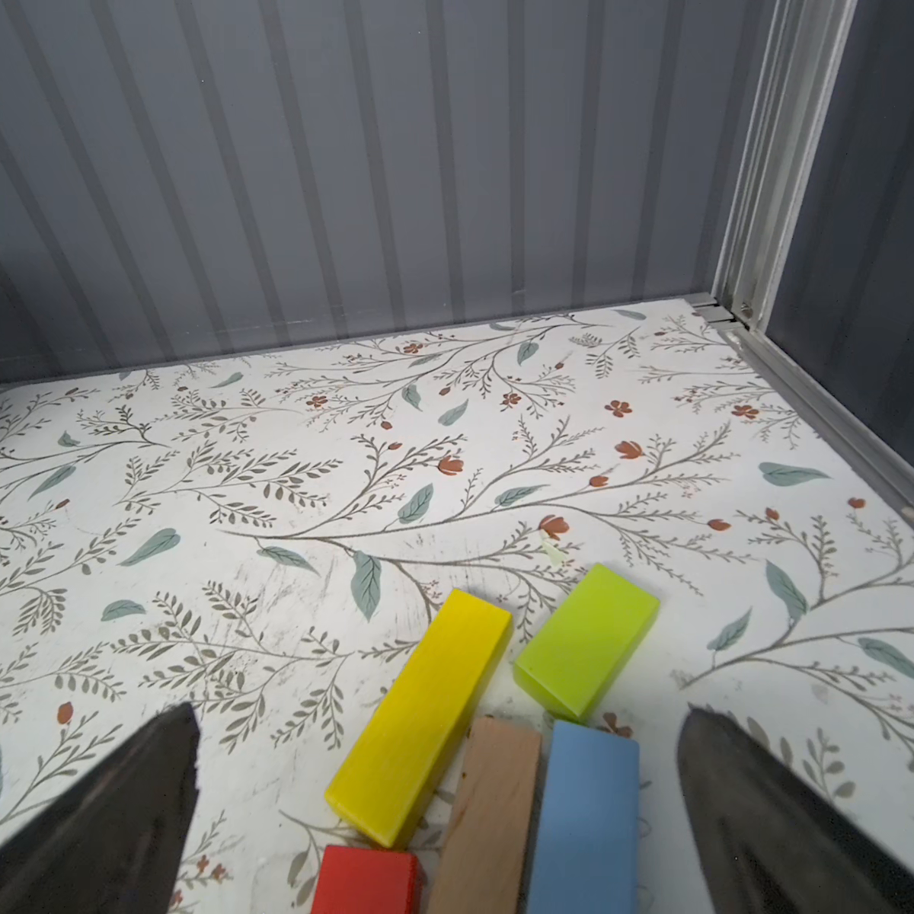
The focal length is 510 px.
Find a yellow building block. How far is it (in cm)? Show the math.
Location: (378, 794)
Edges: (387, 694), (461, 739)
Apparent size = sqrt((461 - 387)^2 + (739 - 694)^2) = 87 px
True size: about 3.1 cm
Distance from the camera = focal length * true size / apparent size = 510 * 3.1 / 87 = 18.2 cm
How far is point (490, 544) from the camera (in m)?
0.262
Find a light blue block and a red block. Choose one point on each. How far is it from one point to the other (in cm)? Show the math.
Light blue block: at (582, 880), depth: about 14.6 cm
Red block: at (369, 880), depth: about 15.2 cm
Offset across the image: about 6.2 cm
Depth offset = 15.2 - 14.6 = 0.6 cm
Straight-line distance = sqrt(offset across the image^2 + depth offset^2) = sqrt(6.2^2 + 0.6^2) = 6.2 cm
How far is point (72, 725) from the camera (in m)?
0.212
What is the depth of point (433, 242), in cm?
44.9
